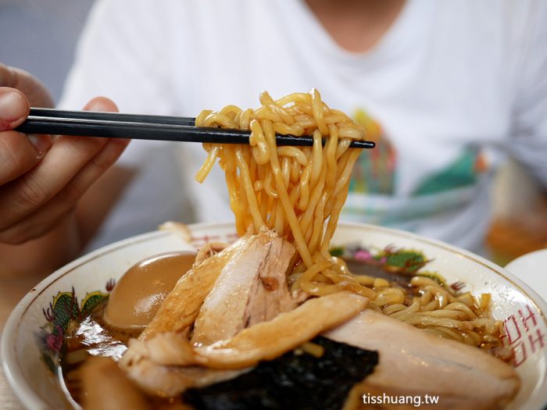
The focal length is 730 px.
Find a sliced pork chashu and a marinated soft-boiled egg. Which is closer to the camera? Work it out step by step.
Sliced pork chashu: at (427, 365), depth ≈ 25.9 cm
Marinated soft-boiled egg: at (145, 289), depth ≈ 30.5 cm
Depths: 25.9 < 30.5
Closer to the camera: sliced pork chashu
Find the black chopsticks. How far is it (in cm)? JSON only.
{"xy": [144, 126], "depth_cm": 28.4}
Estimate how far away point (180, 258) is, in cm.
32.4
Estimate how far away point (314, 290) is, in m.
0.287
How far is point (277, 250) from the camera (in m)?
0.298
